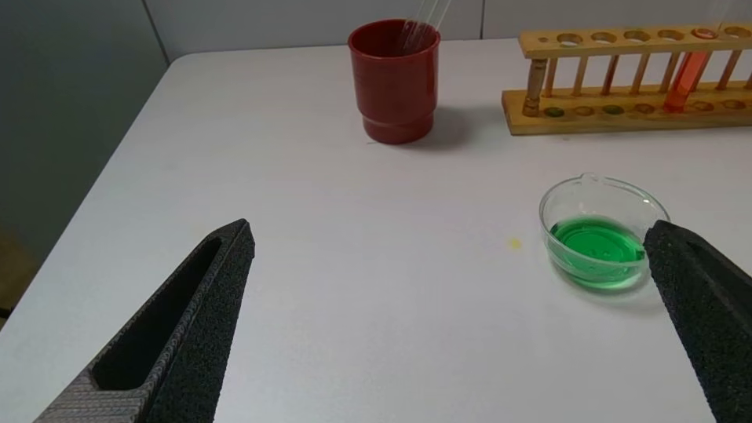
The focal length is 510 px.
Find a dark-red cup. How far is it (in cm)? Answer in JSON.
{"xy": [393, 77], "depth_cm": 43.3}
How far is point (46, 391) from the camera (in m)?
0.319
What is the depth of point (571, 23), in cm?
63.8
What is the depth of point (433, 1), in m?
0.614
